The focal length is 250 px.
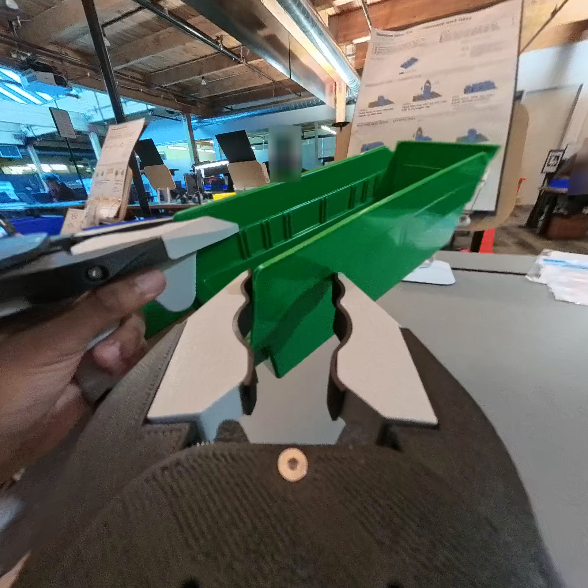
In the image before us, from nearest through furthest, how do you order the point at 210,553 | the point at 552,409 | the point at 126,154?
the point at 210,553
the point at 552,409
the point at 126,154

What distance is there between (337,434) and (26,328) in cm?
23.9

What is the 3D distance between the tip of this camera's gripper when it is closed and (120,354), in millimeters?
121

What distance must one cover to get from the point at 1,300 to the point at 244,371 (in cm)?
11.1

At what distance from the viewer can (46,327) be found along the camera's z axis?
124 mm

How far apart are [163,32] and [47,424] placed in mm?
6724

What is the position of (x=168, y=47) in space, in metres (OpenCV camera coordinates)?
(-2.294, -4.501, 4.501)

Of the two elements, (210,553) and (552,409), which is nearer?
(210,553)

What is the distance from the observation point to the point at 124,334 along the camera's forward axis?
0.157 metres

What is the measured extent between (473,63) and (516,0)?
5.95 inches

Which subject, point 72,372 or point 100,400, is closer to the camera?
point 72,372

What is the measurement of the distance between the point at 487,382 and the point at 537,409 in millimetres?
45

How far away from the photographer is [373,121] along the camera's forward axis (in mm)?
531

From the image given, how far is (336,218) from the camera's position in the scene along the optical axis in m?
0.256

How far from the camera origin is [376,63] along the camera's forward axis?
55.7 cm

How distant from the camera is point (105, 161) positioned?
3.629ft

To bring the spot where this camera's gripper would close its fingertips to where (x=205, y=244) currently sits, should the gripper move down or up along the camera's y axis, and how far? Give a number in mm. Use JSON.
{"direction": "up", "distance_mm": 18}

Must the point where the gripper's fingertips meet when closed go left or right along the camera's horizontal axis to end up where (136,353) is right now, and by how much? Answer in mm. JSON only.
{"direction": "left", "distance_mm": 107}

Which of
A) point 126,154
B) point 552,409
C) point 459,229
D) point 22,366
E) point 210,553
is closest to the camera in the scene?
point 210,553

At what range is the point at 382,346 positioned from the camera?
0.271ft

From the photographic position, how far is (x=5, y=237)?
0.631m

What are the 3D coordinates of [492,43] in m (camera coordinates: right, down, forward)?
(0.381, -0.479, 0.472)

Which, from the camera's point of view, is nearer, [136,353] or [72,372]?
[72,372]

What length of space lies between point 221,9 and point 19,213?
4.168 meters

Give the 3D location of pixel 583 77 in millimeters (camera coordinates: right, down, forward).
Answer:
(5762, -4310, 4915)

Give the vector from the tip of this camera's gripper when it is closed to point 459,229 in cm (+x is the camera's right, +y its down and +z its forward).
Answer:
(31.2, -10.7, 31.3)

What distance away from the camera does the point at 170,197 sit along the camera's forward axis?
2.811 meters
